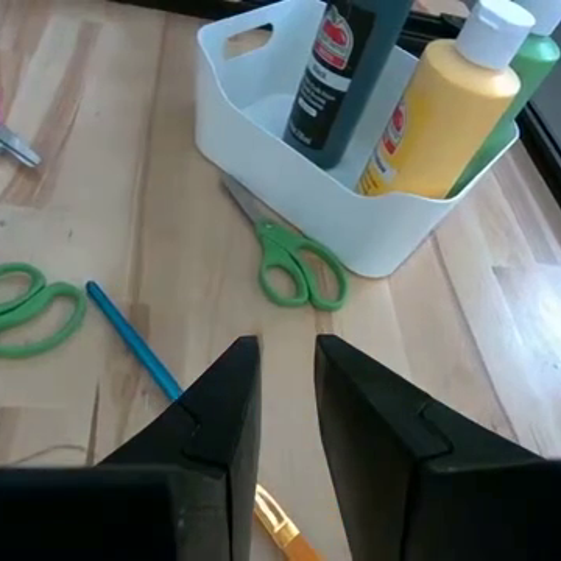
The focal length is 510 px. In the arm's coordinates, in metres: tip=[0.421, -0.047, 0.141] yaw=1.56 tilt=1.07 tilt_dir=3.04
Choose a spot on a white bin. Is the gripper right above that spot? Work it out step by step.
White bin: pixel (377, 220)
Where the gripper would land: (212, 543)
Error right in the picture ≈ 0.082 m
Error up in the picture ≈ 0.162 m
Picture right, in the arm's axes = (cos(yaw), sin(yaw)) = (cos(1.56), sin(1.56)) = (0.011, 1.000)
Picture up, in the arm's axes = (-sin(yaw), cos(yaw)) = (-1.000, 0.011)
Move = error right × picture right + error up × picture up = 0.082 × (0.011, 1.000) + 0.162 × (-1.000, 0.011) = (-0.161, 0.084) m
Goal = tip + move = (0.421, -0.047) + (-0.161, 0.084) = (0.260, 0.037) m
Distance to move = √((-0.161)² + 0.084²) = 0.182 m
Lined up (within 0.02 m)? 0.182 ≥ 0.02, so no
